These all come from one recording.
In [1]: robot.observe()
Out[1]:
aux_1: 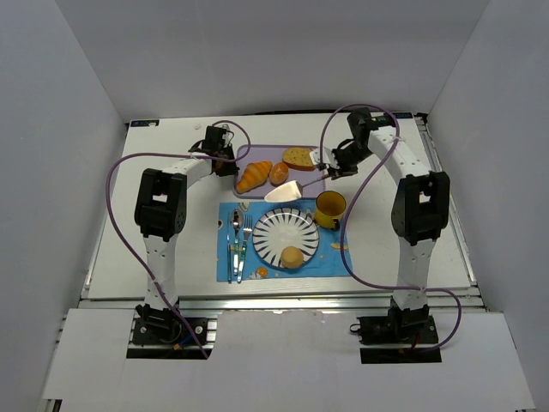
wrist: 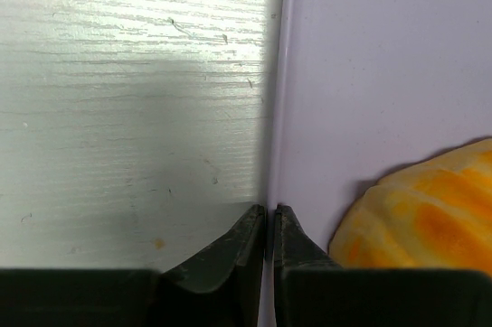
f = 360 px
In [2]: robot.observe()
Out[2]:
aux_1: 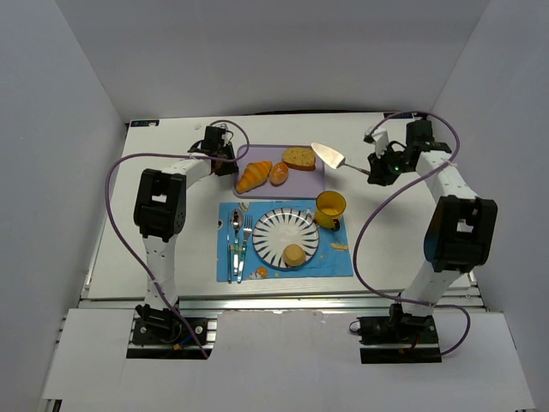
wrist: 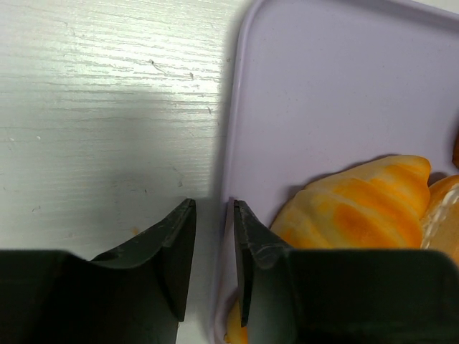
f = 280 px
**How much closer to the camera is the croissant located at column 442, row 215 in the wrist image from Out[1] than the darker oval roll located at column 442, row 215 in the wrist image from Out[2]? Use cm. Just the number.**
4.4

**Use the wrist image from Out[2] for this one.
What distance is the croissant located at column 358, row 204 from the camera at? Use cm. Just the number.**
13.4

